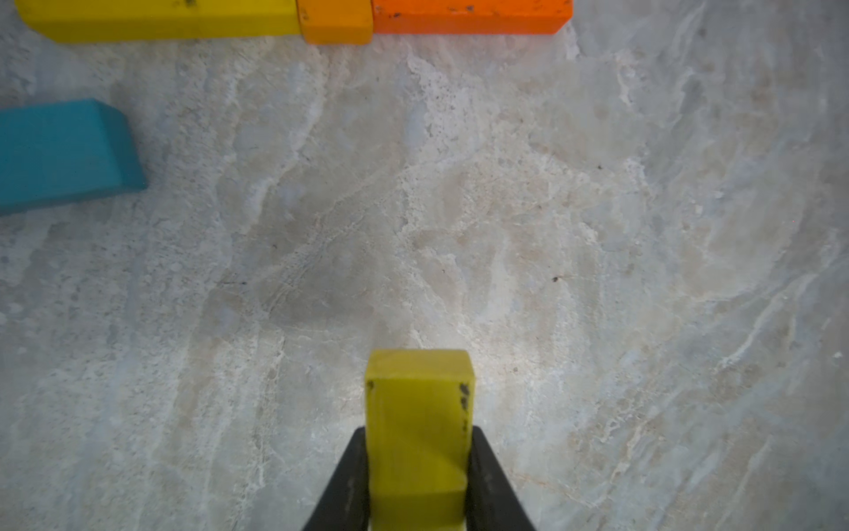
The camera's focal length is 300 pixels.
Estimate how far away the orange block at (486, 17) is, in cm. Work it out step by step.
Physical size ≈ 8.7 cm
Opposite edges: (373, 17), (571, 17)
Apparent size = 571 - 373 = 198 px
Depth = focal length · physical size / apparent size = 300 · 8.7 / 198 = 13.2 cm
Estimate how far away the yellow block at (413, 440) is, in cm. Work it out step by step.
Physical size ≈ 2.7 cm
Opposite edges: (366, 440), (470, 440)
Apparent size = 470 - 366 = 104 px
Depth = focal length · physical size / apparent size = 300 · 2.7 / 104 = 7.8 cm
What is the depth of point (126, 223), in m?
0.124
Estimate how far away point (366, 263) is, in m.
0.144
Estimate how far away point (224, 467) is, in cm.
14.7
